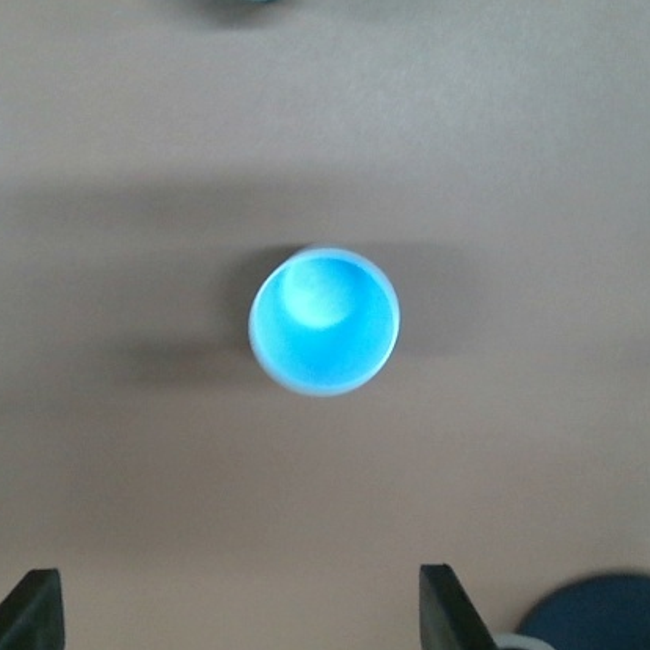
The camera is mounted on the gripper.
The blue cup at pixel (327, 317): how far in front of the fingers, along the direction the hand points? 9.2 in in the pointing direction.
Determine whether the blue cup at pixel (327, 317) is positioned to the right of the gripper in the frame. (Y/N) Y
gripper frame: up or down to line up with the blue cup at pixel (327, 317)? The gripper should go up.
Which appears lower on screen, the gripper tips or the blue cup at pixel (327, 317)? In the image, the gripper tips appear lower than the blue cup at pixel (327, 317).
